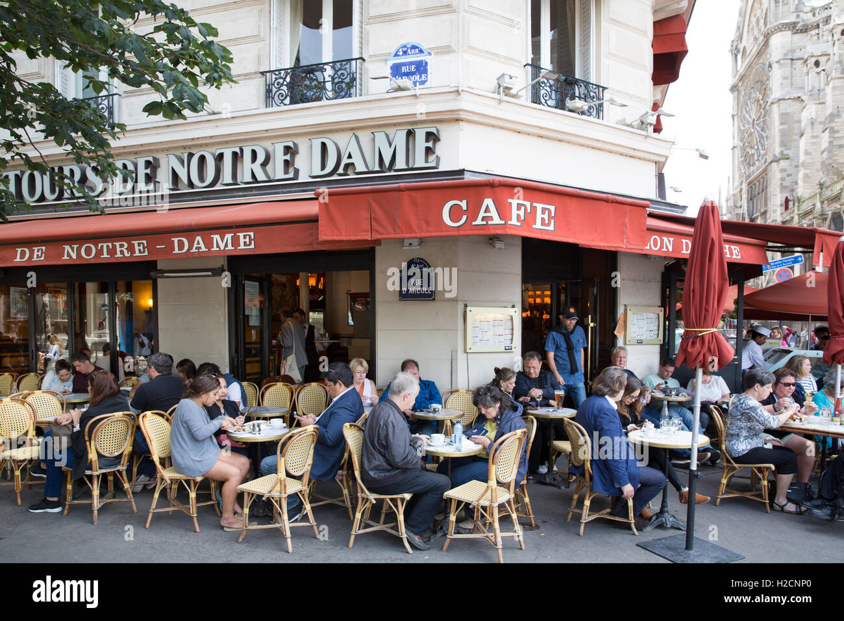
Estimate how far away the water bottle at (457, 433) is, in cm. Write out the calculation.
Edges: (457, 420), (457, 450)
Physical size ≈ 26.1 cm
Size in pixels = 450 - 420 = 30 px
Focal length ≈ 540 px
Distance = focal length * physical size / size in pixels = 540 * 26.1 / 30 = 469.8 cm
